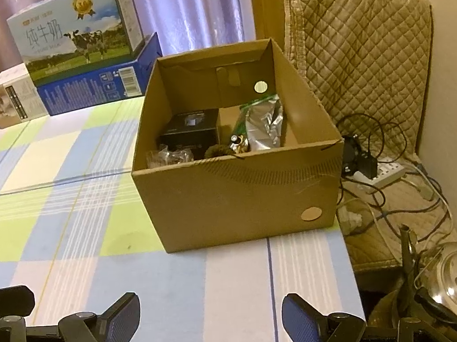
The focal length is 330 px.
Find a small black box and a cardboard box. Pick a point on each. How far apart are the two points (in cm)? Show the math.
Small black box: pixel (195, 131), depth ~ 43.7 cm
Cardboard box: pixel (251, 195), depth ~ 34.0 cm
Offset across the image ~ 11.4 cm
Depth offset = 43.7 - 34.0 = 9.7 cm
Straight-line distance = sqrt(offset across the image**2 + depth offset**2) = sqrt(11.4**2 + 9.7**2) = 15.0 cm
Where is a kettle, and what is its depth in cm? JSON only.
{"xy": [452, 288], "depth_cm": 45.0}
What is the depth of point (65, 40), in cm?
60.0
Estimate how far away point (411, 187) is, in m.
0.811
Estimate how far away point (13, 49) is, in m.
1.483
